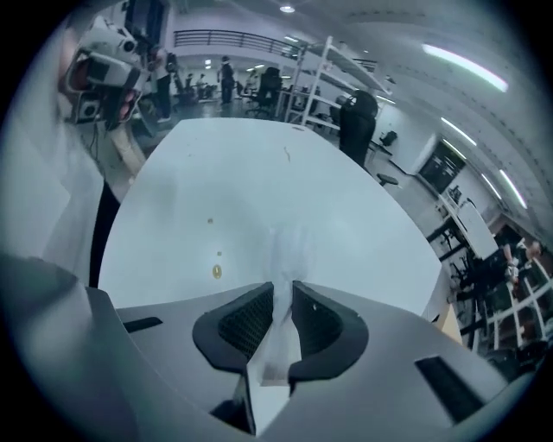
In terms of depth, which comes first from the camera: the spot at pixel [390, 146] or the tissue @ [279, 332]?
The tissue @ [279, 332]
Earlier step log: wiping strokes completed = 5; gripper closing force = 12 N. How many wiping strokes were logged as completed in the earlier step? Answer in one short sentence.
The log recorded 5 wiping strokes.
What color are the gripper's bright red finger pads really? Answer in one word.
Black
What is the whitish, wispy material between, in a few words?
The two gripper jaws
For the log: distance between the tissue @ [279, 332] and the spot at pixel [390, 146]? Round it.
Approximately 6.98 m
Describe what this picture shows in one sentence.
A fisheye view from a gripper shows its dark-padded jaws holding something white and thin over a white table with a few brownish spots, in a large room with shelves, chairs and people in the background.
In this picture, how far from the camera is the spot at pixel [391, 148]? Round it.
Approximately 4.15 m
